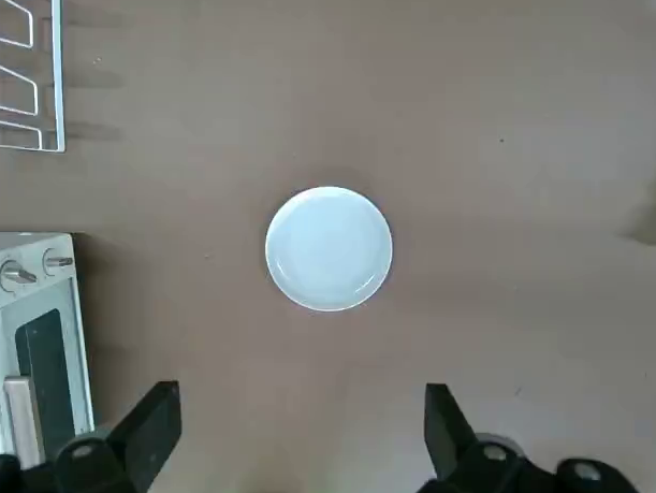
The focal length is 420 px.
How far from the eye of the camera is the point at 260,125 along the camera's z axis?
59.8 centimetres

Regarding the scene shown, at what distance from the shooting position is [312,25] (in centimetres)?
57.4

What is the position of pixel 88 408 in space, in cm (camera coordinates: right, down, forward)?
(-37.8, 25.6, 64.7)

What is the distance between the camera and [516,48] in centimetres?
57.7

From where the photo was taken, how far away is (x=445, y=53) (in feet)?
1.90

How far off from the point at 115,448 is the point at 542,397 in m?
0.73

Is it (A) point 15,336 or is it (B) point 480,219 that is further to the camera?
(B) point 480,219

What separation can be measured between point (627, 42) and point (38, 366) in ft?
2.96

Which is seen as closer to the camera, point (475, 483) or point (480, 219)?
point (475, 483)

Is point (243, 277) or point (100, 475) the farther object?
point (243, 277)

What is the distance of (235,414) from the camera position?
68.3 cm

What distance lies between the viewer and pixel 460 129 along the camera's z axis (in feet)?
1.96

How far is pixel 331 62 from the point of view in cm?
58.2

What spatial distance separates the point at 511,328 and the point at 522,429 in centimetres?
18.3

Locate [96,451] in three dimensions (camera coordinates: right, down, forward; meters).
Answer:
(-0.054, 0.048, 0.095)

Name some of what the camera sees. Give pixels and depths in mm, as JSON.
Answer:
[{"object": "plate", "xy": [328, 248], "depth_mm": 620}]

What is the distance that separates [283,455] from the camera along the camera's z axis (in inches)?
27.42

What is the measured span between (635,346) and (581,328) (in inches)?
3.74
